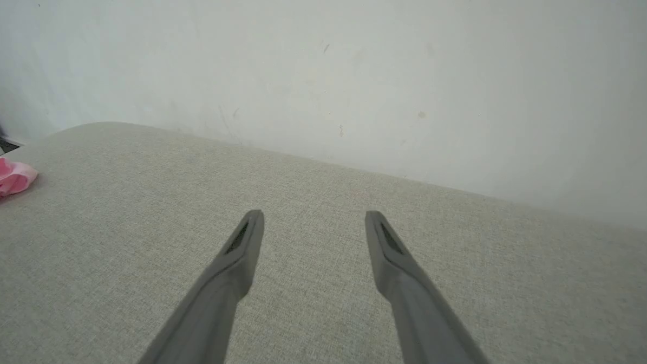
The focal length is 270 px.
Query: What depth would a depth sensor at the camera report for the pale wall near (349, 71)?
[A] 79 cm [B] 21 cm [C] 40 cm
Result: C
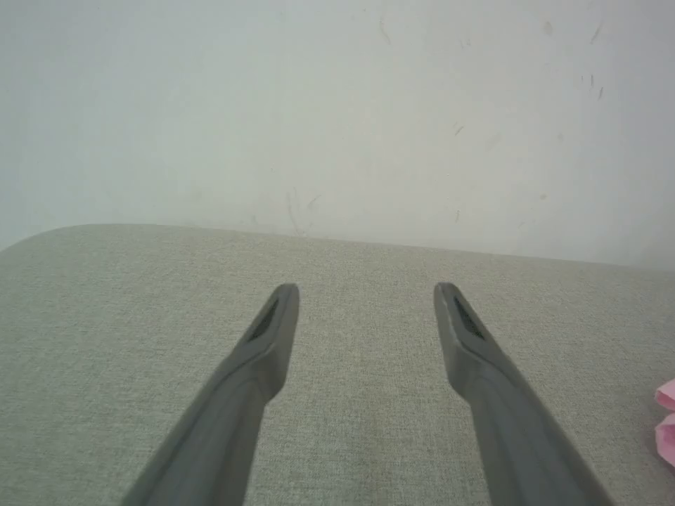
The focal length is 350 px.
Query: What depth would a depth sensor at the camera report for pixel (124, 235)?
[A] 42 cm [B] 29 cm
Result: A
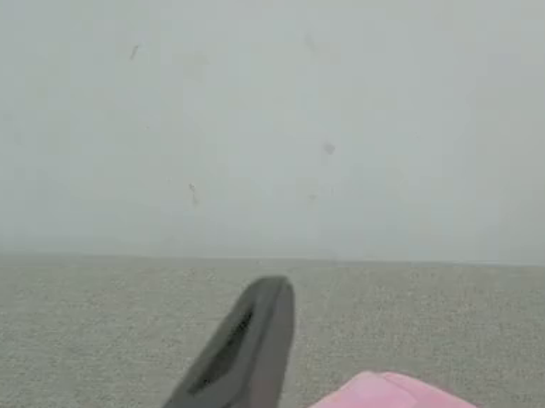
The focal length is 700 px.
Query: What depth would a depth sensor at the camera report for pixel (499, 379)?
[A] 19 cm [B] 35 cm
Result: B
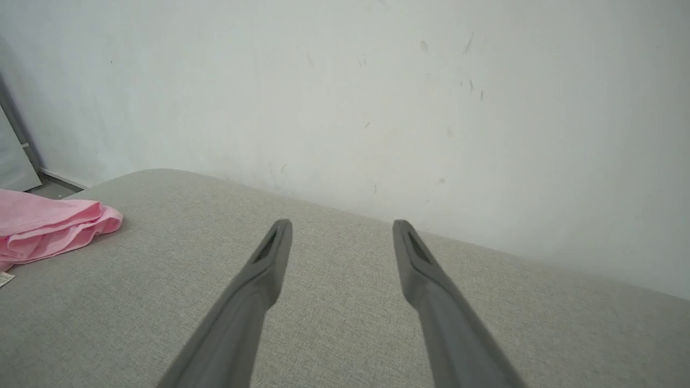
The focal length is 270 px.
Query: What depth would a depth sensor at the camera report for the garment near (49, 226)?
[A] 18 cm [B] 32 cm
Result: B
